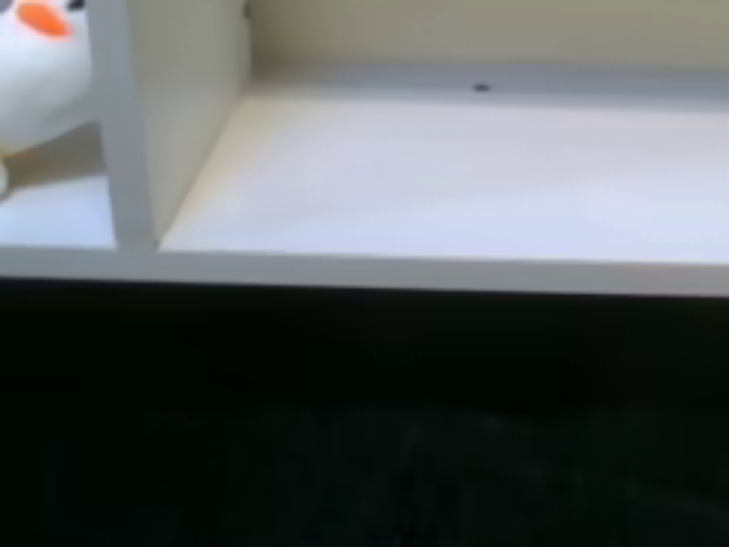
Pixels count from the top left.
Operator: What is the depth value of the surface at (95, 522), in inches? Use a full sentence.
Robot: The range from the camera to the surface at (95, 522) is 13.3 inches.
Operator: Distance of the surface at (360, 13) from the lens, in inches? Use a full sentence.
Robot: The surface at (360, 13) has a depth from the camera of 18.7 inches.
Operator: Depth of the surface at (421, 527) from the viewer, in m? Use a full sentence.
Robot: The surface at (421, 527) has a depth from the camera of 0.328 metres.
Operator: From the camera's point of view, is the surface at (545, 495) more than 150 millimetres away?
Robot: yes
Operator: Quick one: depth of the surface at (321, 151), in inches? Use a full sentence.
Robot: The camera is separated from the surface at (321, 151) by 15.3 inches.
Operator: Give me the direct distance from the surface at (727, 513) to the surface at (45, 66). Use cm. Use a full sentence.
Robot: Measured in 3D, the distance from the surface at (727, 513) to the surface at (45, 66) is 27.6 centimetres.
